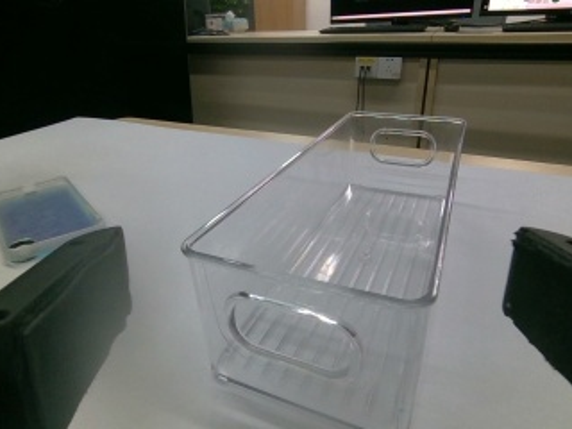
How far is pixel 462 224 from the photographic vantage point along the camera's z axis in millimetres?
314

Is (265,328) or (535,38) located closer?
(265,328)

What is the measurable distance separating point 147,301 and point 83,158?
336mm

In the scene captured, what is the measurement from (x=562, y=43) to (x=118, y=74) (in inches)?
50.19

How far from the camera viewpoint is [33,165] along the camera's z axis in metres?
0.479

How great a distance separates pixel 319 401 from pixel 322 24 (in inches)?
100.72

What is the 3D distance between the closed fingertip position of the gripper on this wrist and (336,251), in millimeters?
177

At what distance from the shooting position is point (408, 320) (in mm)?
128

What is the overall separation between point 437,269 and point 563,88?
1.480m

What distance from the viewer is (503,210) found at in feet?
1.089

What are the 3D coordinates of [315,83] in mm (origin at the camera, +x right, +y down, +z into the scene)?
(118, -528, 1560)

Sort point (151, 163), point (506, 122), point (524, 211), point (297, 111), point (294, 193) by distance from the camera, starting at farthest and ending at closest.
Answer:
point (297, 111) > point (506, 122) > point (151, 163) > point (524, 211) > point (294, 193)

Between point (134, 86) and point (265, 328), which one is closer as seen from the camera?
point (265, 328)

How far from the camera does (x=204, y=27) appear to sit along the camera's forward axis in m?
2.084

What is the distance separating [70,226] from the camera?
0.330 m

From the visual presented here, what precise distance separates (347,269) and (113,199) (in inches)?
9.74

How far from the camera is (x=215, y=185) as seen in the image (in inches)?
15.92

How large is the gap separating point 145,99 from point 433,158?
1324 mm

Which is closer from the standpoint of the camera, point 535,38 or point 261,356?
point 261,356

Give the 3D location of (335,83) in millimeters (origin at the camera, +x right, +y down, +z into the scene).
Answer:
(193, -518, 1529)

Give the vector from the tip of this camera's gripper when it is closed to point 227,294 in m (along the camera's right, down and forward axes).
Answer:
(-0.031, 0.026, 0.047)

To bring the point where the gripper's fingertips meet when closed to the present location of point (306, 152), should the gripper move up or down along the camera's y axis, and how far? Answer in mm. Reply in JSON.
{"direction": "up", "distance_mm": 48}

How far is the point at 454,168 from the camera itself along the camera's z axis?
0.721 ft

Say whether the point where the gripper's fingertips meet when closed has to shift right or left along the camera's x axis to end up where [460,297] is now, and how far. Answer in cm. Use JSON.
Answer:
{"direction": "right", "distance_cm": 9.9}

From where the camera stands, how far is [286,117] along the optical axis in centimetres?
167.7

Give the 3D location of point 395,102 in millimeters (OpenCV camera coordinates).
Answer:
(419, -427, 1485)

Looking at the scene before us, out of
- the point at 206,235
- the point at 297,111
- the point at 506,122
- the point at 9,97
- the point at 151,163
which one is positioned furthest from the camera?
the point at 297,111
